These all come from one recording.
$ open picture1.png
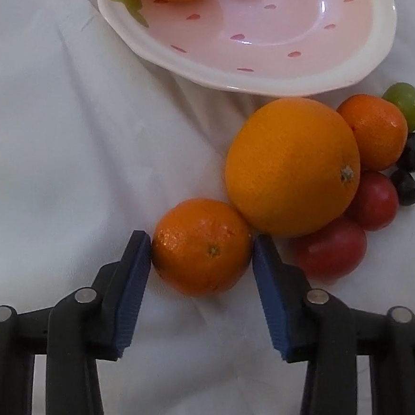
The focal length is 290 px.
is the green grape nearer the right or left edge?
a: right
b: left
a: right
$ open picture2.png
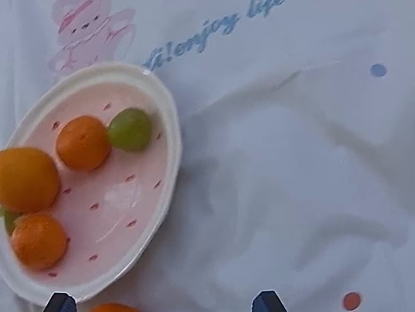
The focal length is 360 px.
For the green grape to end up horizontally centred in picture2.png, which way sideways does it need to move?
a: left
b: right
b: right
